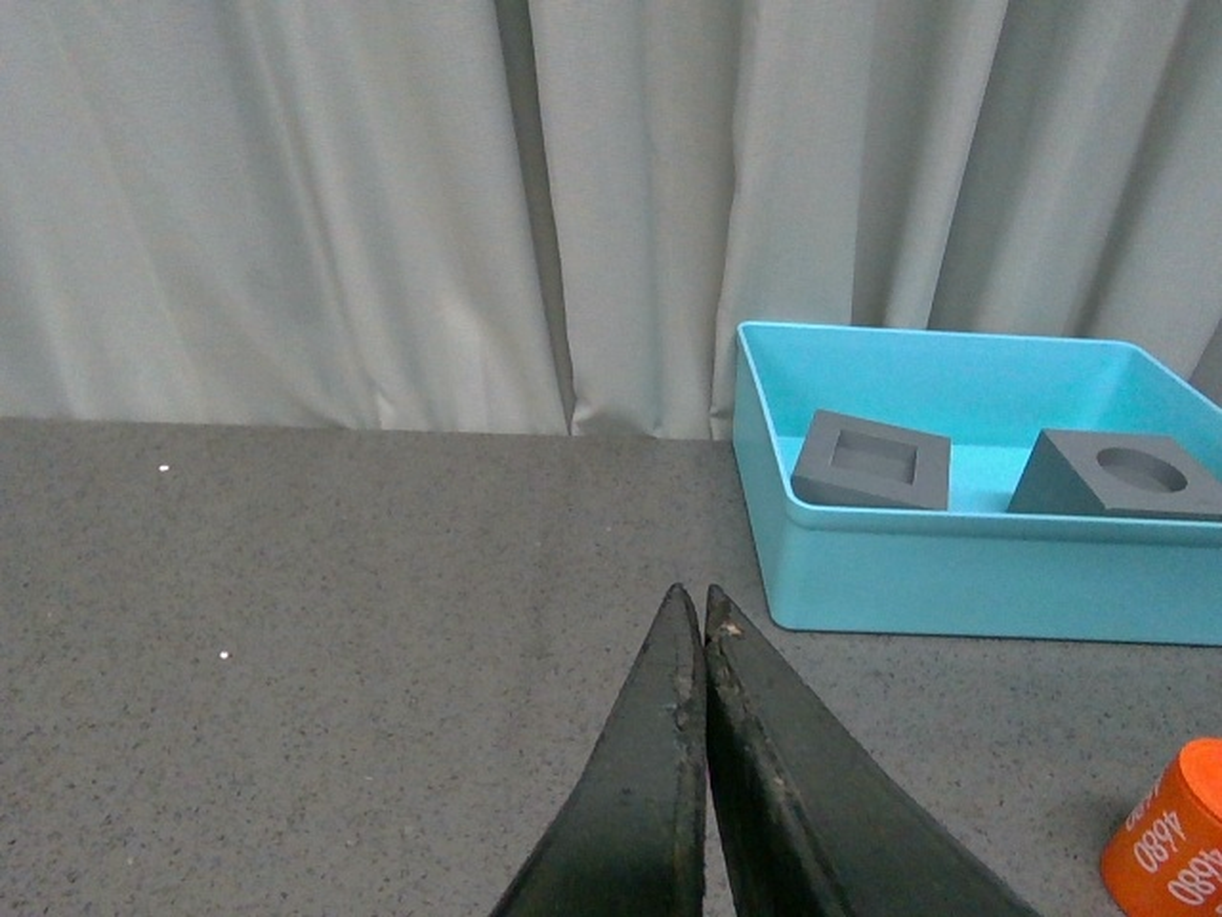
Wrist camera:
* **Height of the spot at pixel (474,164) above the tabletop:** 21.8 cm.
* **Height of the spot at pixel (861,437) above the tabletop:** 8.5 cm.
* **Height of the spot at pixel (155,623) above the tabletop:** 0.0 cm.
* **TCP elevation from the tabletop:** 26.8 cm.
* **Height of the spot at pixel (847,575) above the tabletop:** 5.4 cm.
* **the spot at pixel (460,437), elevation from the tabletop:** 0.0 cm.
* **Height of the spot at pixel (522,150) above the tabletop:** 22.2 cm.
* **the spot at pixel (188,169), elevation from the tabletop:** 20.7 cm.
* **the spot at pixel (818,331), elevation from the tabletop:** 10.2 cm.
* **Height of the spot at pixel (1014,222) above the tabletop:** 18.7 cm.
